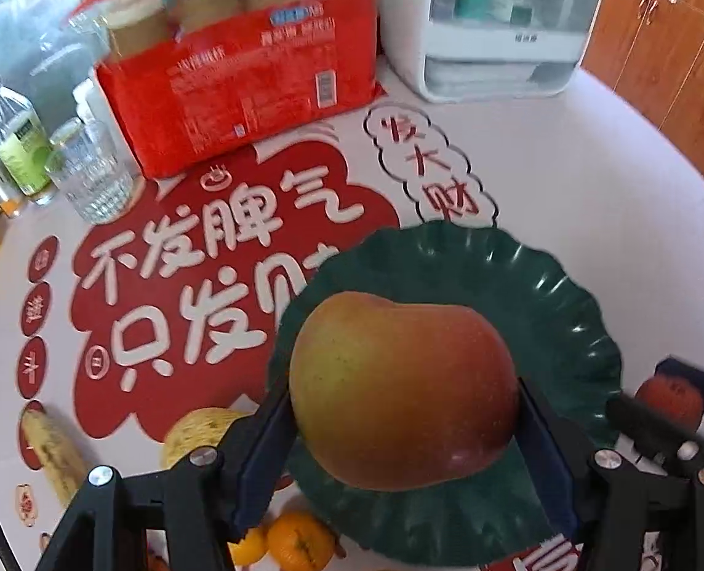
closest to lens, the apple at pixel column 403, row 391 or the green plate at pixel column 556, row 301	the apple
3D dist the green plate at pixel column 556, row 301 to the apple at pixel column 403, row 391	21.4 cm
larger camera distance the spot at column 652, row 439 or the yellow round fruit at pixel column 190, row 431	the yellow round fruit at pixel column 190, row 431
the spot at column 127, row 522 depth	6.0 cm
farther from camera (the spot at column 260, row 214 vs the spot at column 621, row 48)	the spot at column 621, row 48
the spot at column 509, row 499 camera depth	18.9 cm
